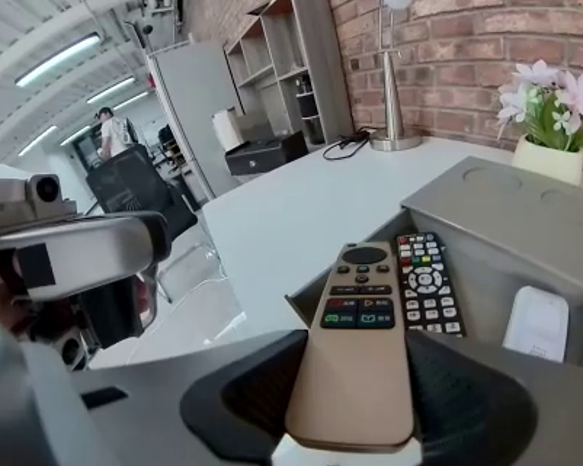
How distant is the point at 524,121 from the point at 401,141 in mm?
312

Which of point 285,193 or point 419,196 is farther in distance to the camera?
point 285,193

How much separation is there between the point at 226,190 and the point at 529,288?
6.589 ft

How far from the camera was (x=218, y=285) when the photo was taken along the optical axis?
1546 millimetres

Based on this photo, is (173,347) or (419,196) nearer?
(419,196)

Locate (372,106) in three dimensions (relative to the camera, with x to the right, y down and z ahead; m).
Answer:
(0.254, -0.432, 0.642)

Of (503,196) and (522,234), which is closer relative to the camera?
(522,234)

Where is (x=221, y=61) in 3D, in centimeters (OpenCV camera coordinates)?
(-61.7, -130.1, 149.4)

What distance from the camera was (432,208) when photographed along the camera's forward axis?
208mm

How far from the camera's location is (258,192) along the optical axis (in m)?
0.53

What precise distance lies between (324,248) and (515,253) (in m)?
0.22

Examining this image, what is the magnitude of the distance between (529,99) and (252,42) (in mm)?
1232

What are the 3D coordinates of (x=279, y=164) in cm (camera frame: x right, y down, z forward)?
(-4.0, -20.4, 65.8)

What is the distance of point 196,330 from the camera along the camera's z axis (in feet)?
4.26

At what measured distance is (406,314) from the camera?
0.15 meters

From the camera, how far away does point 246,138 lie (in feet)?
3.63

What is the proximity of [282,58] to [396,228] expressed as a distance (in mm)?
918

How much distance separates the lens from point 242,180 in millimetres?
779

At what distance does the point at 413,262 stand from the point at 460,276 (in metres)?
0.05

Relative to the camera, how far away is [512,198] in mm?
167

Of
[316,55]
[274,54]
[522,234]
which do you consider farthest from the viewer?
[274,54]

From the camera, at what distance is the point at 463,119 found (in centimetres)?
39.3

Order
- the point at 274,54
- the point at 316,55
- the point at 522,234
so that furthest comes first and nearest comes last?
1. the point at 274,54
2. the point at 316,55
3. the point at 522,234
